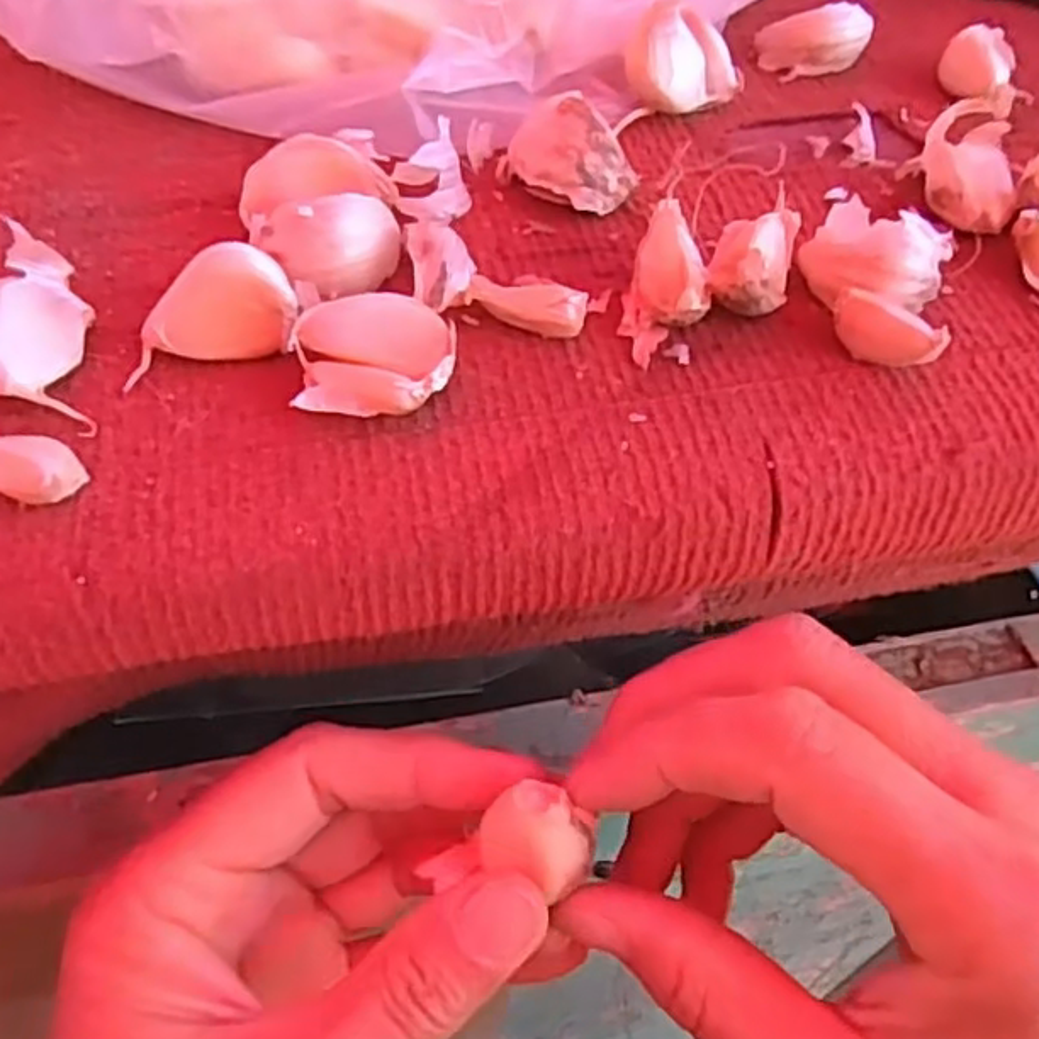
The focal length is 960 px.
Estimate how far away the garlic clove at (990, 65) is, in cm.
28.1
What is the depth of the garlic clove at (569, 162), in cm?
23.8
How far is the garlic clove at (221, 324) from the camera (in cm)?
20.1
